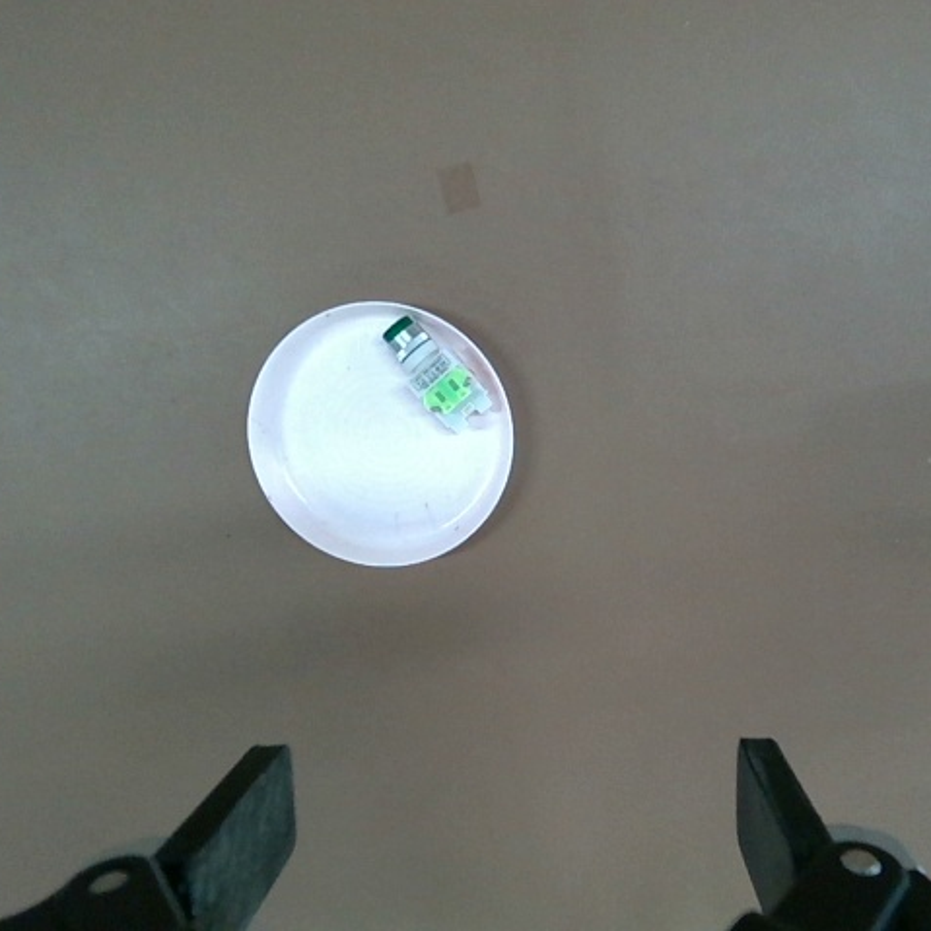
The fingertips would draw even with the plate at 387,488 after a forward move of 38.3 cm.
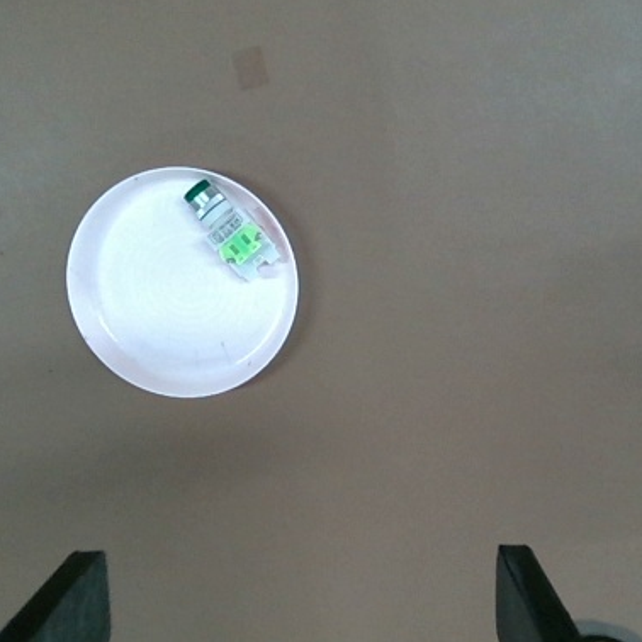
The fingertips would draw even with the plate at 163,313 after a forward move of 38.4 cm.
